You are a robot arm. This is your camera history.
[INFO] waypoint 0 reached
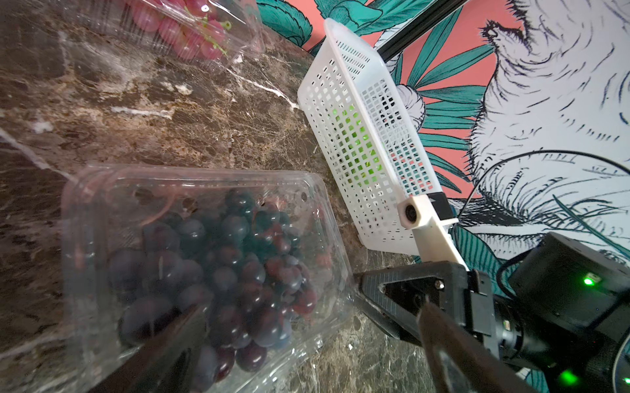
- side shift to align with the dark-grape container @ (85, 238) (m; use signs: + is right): -0.138
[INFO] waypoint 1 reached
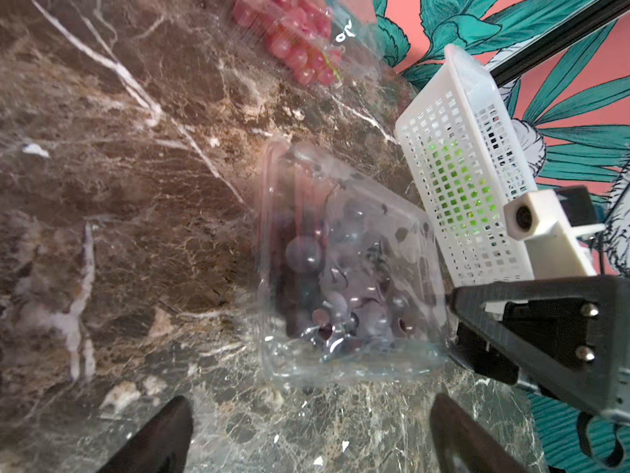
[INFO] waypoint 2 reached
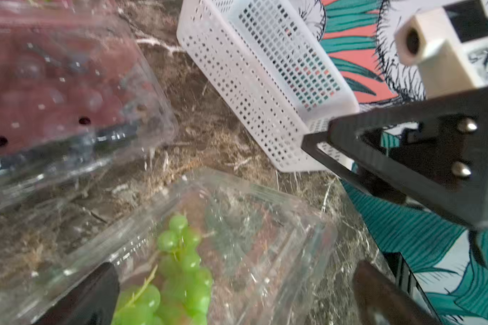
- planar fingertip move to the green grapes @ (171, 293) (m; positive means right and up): (-0.051, -0.109)
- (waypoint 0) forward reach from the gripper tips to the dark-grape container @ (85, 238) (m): 0.046
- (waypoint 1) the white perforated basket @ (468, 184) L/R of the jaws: right
